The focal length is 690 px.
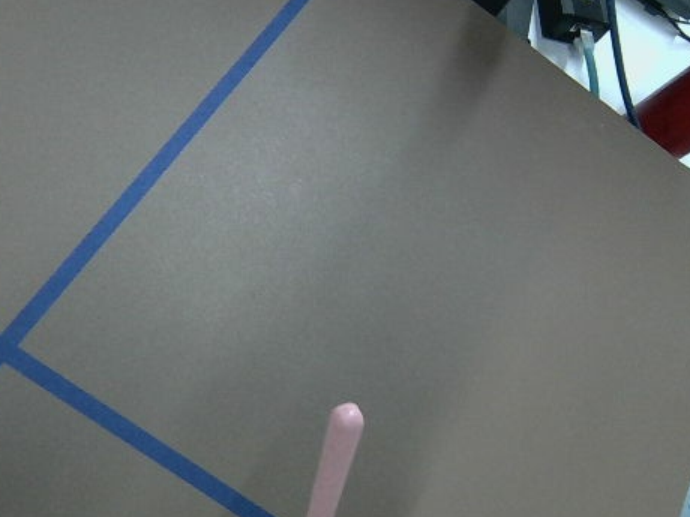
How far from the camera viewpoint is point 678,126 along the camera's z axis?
0.61 metres

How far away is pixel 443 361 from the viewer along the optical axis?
1.411ft

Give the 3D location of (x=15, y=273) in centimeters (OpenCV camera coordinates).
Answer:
(-17.4, 0.8, 35.9)

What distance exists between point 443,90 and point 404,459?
10.16 inches

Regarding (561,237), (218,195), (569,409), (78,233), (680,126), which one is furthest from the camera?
(680,126)

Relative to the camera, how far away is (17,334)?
0.35m

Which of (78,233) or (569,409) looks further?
(569,409)

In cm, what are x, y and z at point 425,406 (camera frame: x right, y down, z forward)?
(4.8, 8.9, 41.6)

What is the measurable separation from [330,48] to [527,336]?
0.23 m

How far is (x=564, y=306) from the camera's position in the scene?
476 mm

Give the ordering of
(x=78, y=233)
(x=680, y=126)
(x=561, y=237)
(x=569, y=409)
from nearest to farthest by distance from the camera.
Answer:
(x=78, y=233)
(x=569, y=409)
(x=561, y=237)
(x=680, y=126)

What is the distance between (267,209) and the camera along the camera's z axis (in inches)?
16.62

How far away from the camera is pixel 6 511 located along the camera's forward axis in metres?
0.32

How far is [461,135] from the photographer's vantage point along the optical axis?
1.616ft

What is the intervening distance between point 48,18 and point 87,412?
23.6 cm

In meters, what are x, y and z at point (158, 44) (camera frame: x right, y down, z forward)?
(-0.116, -0.133, 0.433)

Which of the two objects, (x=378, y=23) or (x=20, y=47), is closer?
(x=20, y=47)

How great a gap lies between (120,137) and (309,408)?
0.631 ft

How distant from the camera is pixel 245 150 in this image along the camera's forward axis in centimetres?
43.0

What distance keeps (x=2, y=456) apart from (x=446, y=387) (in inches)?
9.84

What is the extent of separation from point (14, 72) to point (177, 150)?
0.330 feet

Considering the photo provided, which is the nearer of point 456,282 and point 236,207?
point 236,207

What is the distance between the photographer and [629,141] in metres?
0.55
